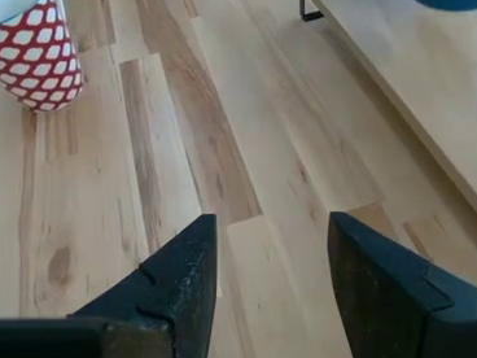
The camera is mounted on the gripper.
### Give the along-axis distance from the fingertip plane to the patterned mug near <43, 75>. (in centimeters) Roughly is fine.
28

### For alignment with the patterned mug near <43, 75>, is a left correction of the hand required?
yes

